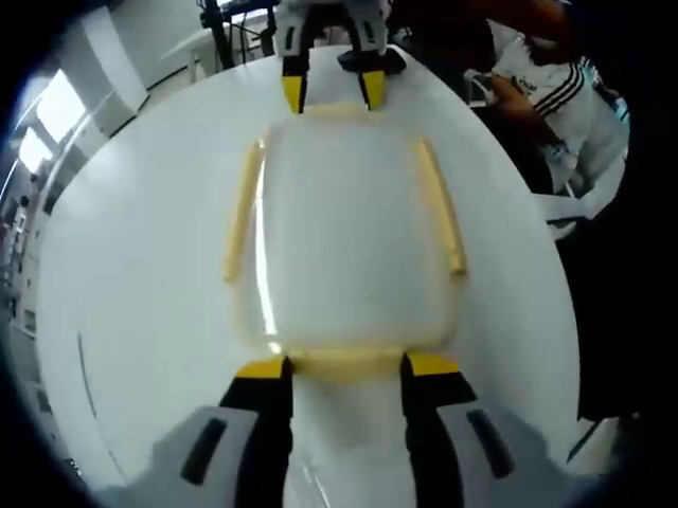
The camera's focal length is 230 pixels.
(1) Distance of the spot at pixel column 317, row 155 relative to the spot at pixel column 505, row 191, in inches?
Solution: 6.9 inches
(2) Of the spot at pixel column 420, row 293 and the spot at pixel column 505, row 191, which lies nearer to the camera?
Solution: the spot at pixel column 420, row 293
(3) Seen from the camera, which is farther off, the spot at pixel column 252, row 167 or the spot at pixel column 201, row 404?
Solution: the spot at pixel column 252, row 167
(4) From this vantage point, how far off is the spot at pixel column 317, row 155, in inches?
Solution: 6.8 inches
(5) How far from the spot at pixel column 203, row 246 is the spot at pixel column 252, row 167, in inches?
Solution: 3.0 inches
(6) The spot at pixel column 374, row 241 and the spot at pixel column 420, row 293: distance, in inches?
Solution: 1.8 inches
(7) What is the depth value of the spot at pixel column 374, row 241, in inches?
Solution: 5.7 inches
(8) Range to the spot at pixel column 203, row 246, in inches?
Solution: 5.8 inches
